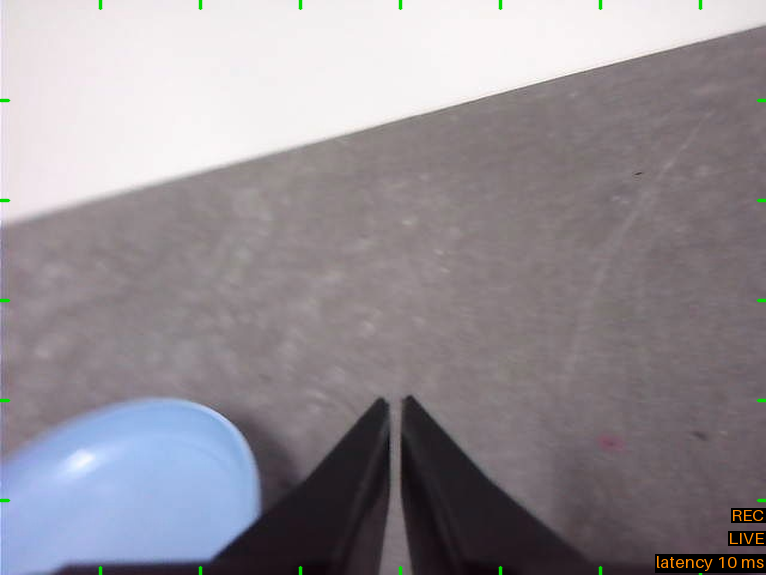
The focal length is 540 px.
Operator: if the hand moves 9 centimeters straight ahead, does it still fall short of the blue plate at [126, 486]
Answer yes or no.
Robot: Yes.
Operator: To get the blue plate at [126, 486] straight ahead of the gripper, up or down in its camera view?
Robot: down
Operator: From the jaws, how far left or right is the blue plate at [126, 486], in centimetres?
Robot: 14.5 left
